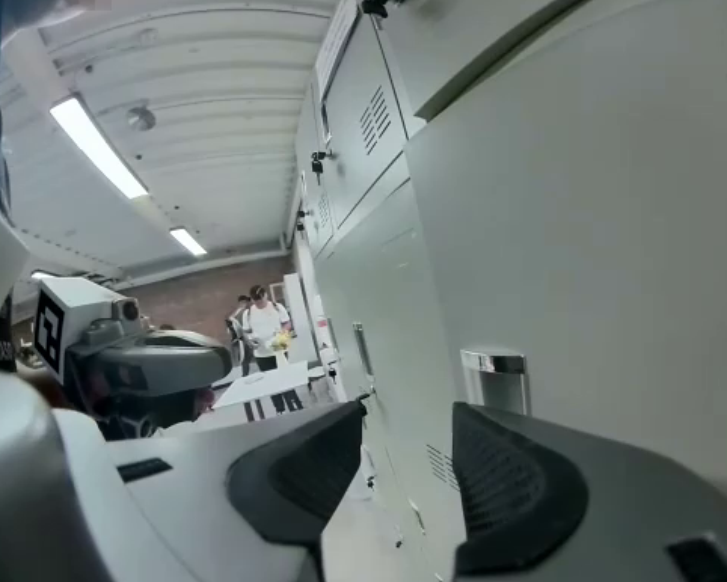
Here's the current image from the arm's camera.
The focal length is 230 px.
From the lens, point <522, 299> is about 12 cm away.
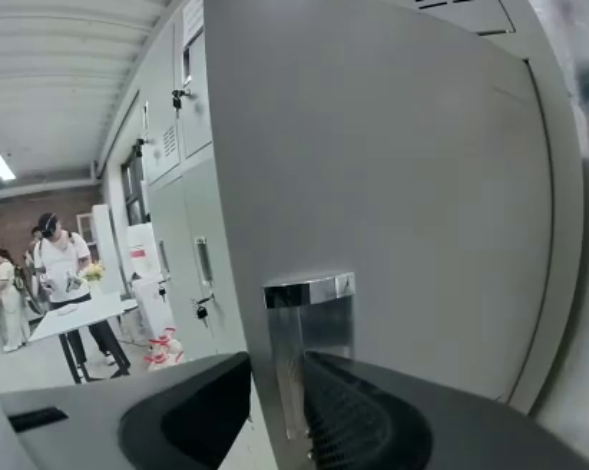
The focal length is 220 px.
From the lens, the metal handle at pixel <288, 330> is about 10 cm away.
